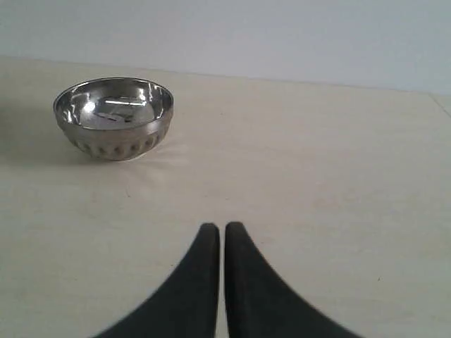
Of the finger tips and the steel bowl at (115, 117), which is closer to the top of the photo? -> The steel bowl at (115, 117) is closer to the top edge than the finger tips.
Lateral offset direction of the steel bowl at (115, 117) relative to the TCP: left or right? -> In the photo, the steel bowl is found to the left of the gripper.
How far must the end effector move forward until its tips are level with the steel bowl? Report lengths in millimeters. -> Measured along the approach axis, the fingertips are short of the steel bowl by 354 mm.
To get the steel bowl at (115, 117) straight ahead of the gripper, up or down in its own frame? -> In the gripper frame, the vertical direction toward the steel bowl at (115, 117) is down.
